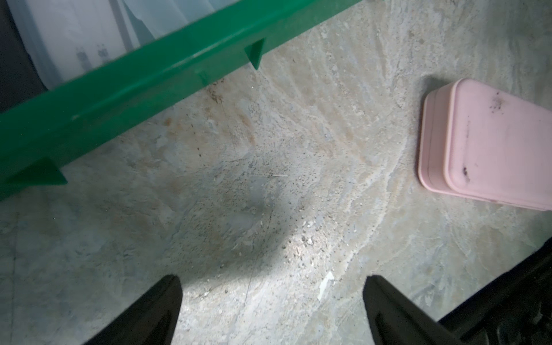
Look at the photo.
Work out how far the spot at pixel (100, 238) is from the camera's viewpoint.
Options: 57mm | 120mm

120mm

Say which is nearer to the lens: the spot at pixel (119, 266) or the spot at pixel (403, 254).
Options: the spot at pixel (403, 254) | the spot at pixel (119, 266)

the spot at pixel (119, 266)

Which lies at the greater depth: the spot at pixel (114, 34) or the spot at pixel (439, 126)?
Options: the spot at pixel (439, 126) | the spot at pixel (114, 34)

the spot at pixel (439, 126)

